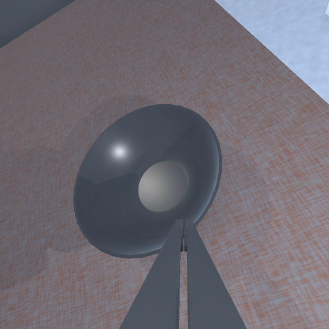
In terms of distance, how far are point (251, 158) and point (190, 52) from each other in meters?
0.262

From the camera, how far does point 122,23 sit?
1.761 feet

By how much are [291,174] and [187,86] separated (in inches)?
8.73

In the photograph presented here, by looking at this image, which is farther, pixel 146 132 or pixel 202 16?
pixel 202 16

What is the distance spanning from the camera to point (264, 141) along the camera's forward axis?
225 millimetres

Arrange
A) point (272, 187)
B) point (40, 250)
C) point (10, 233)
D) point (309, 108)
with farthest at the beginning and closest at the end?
point (10, 233), point (40, 250), point (309, 108), point (272, 187)

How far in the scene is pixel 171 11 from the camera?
0.460 m

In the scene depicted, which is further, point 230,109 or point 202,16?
point 202,16

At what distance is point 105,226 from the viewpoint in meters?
0.220

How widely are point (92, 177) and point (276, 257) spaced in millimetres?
233

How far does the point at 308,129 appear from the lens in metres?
0.209

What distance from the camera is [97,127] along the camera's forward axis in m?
0.372

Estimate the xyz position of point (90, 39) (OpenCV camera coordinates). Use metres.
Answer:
(-0.217, -0.373, 0.567)

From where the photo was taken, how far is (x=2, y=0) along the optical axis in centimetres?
76.3

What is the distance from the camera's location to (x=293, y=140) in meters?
0.211

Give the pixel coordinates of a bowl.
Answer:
(146, 180)

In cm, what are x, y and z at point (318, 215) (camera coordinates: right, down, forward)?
(15.6, 5.1, 17.1)

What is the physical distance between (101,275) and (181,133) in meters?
0.209
